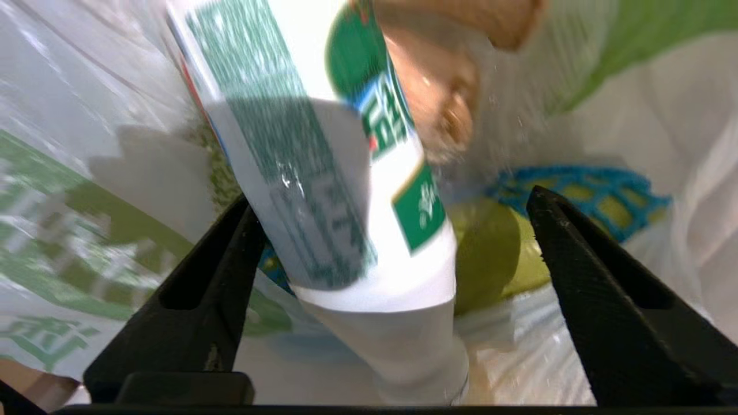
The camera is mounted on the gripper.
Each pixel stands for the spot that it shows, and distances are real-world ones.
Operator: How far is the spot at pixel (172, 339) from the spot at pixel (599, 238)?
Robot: 9.3 centimeters
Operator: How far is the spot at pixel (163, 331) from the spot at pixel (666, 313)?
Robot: 9.0 centimeters
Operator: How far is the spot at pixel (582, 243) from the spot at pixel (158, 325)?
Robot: 8.9 centimeters
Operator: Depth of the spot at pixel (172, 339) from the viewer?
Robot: 6.1 centimeters
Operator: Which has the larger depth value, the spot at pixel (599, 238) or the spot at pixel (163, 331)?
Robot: the spot at pixel (599, 238)
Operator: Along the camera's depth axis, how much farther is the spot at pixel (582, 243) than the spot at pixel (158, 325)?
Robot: 2.2 centimeters
